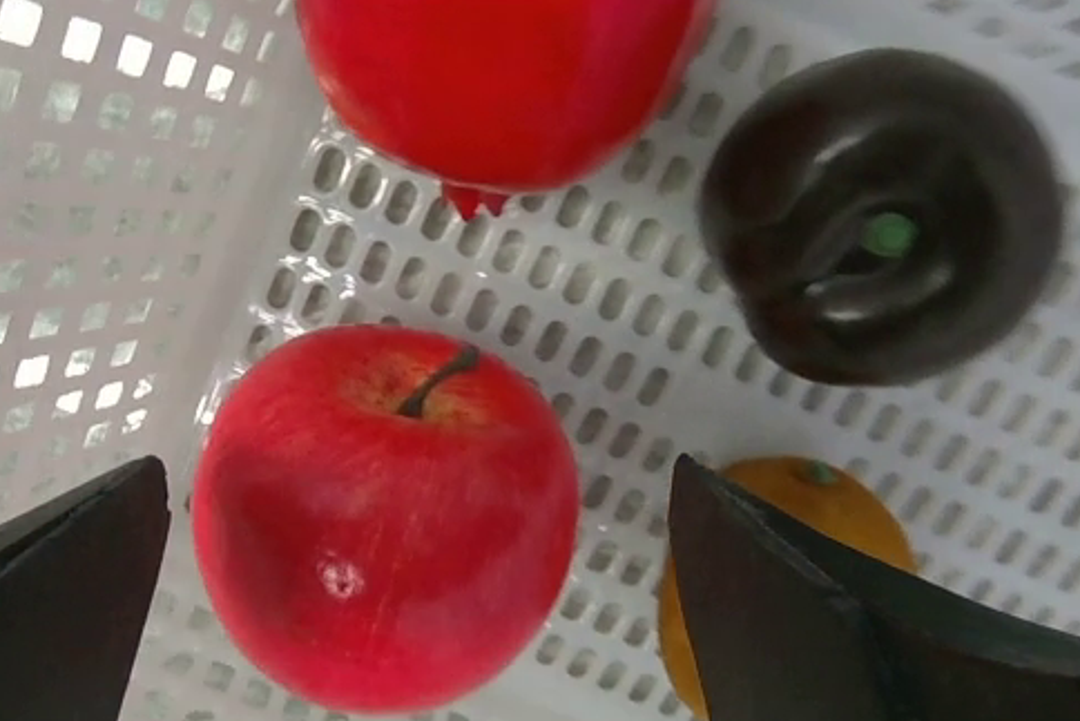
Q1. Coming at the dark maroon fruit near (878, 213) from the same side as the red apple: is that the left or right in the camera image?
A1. left

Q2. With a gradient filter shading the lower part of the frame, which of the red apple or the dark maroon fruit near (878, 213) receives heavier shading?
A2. the red apple

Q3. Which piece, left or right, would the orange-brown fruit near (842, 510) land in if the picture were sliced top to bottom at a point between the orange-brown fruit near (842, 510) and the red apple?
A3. right

